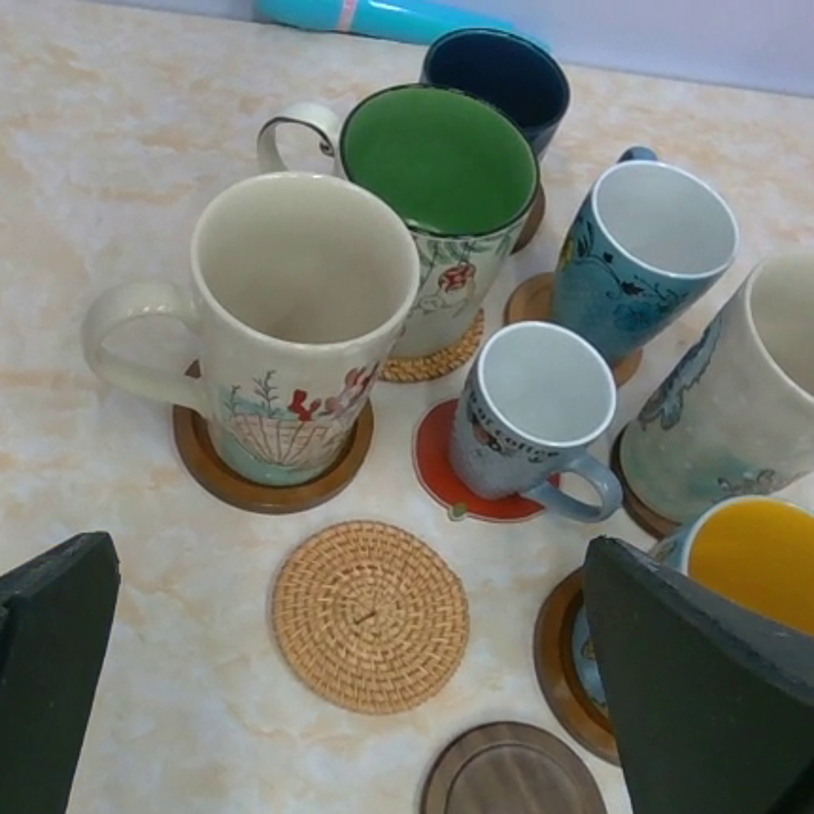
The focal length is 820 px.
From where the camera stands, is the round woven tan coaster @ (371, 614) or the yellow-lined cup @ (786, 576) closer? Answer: the yellow-lined cup
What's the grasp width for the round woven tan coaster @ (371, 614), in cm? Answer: 10.1 cm
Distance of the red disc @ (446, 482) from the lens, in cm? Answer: 45.3 cm
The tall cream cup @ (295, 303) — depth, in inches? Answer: 15.7 in
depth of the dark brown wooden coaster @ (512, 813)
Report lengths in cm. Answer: 37.6 cm
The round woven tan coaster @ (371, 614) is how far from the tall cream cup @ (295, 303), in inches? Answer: 6.3 in
